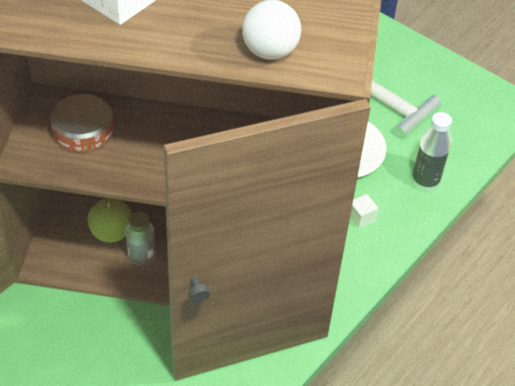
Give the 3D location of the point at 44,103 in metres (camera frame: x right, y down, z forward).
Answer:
(-0.305, -0.128, 1.441)

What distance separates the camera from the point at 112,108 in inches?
56.74

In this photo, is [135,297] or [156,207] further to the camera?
[156,207]

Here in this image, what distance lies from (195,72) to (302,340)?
0.506 meters

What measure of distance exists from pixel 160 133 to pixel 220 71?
285 mm

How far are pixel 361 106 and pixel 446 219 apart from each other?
1.921 feet

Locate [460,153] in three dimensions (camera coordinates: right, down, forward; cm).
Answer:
(35.4, -6.9, 175.6)

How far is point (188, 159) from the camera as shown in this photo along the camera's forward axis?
108.6cm

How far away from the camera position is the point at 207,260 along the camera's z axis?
124.2 centimetres

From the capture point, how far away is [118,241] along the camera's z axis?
1591 mm

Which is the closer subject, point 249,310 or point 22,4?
point 22,4

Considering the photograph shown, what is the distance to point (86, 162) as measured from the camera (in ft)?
4.509

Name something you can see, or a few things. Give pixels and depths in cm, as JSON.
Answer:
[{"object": "bottle", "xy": [432, 154], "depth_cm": 162.1}, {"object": "ball", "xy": [271, 30], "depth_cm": 111.7}]

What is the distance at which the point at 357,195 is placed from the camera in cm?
168.3

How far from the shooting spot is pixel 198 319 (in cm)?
133.9

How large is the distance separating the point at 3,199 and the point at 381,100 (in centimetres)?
72.5

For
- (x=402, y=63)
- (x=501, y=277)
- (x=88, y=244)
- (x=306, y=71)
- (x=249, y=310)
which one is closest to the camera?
(x=306, y=71)

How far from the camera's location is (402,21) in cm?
330.9
